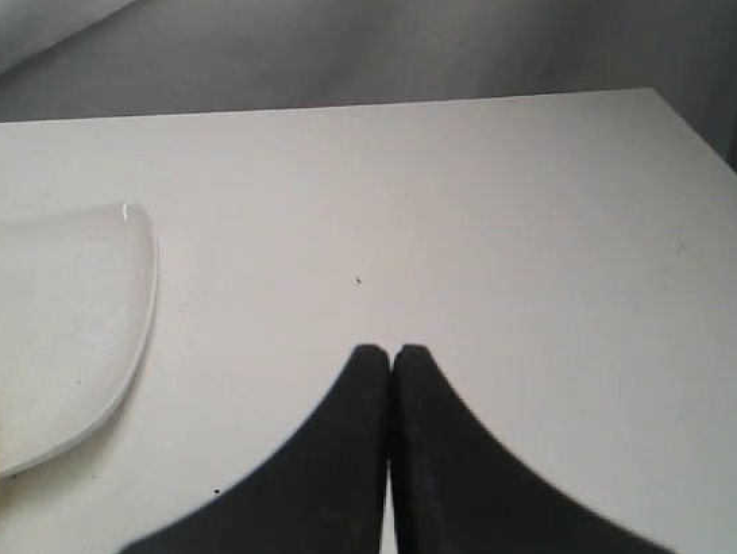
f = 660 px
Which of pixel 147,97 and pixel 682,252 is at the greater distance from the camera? pixel 147,97
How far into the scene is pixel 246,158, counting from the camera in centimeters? 60.4
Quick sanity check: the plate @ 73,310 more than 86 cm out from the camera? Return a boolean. False
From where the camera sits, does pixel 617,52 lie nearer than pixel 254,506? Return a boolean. False
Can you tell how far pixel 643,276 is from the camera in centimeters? 44.2
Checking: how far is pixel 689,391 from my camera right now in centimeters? 35.9
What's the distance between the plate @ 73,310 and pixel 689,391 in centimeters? 36.3
